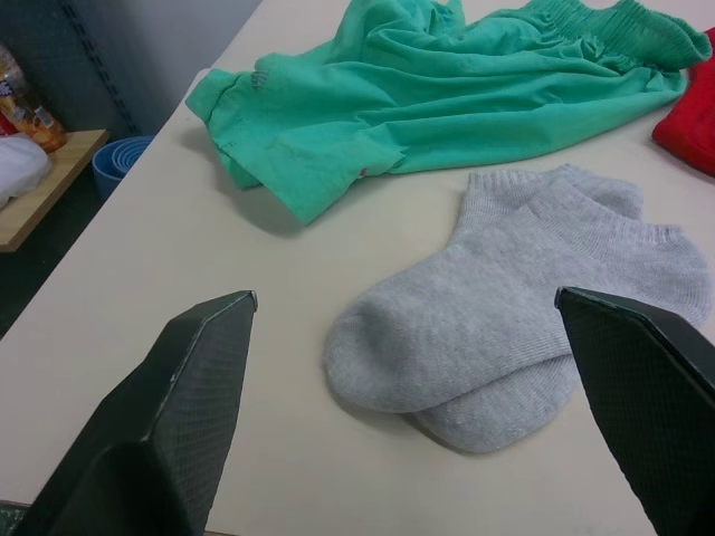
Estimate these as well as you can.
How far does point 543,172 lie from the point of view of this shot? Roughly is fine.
Roughly 10 in.
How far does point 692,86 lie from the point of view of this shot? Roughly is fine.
Roughly 12 in.
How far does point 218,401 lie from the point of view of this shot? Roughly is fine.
Roughly 3 in.
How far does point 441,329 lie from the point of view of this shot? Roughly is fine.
Roughly 7 in.
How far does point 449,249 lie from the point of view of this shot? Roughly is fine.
Roughly 8 in.
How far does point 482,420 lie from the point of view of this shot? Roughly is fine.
Roughly 6 in.
